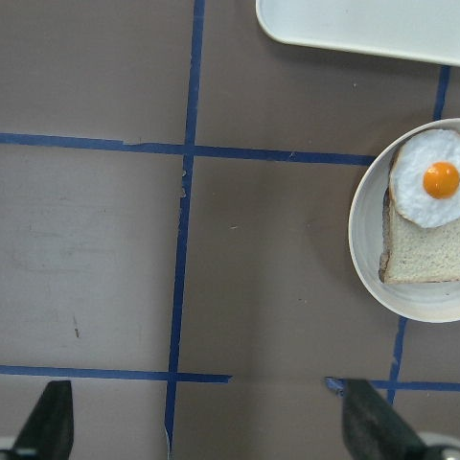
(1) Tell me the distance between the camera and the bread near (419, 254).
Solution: about 43.7 cm
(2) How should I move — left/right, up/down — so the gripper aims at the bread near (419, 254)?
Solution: 23.2 cm to the right and 0.4 cm up
